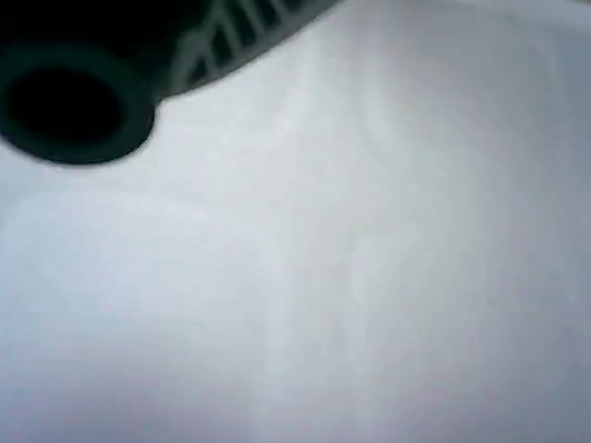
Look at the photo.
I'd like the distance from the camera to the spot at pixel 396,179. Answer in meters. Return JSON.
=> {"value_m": 0.192}
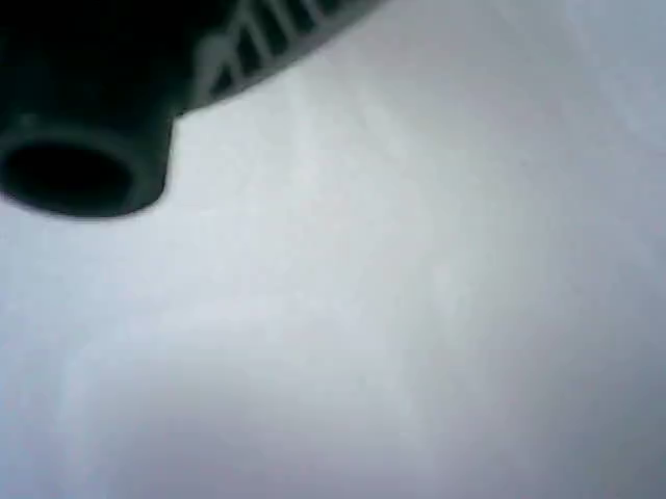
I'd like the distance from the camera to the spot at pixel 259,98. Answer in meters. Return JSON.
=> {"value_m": 0.169}
